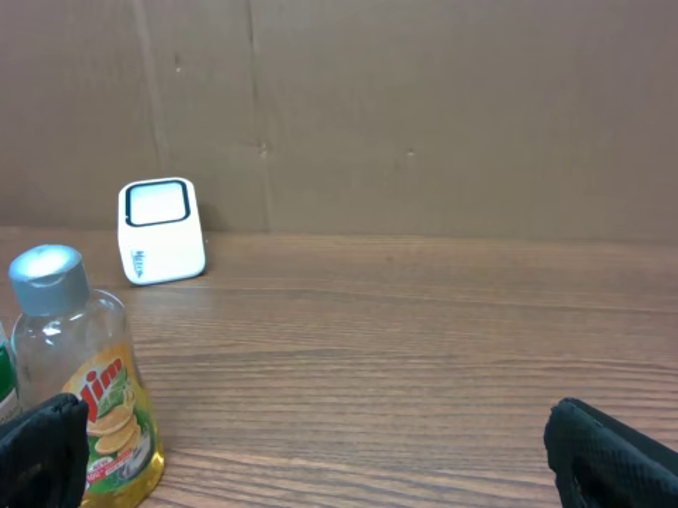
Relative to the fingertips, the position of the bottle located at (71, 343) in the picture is higher.
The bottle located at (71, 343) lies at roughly 226 millimetres from the camera.
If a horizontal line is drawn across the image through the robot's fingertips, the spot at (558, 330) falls above it.
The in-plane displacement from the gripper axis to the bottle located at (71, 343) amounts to 129 millimetres to the left and 64 millimetres down.
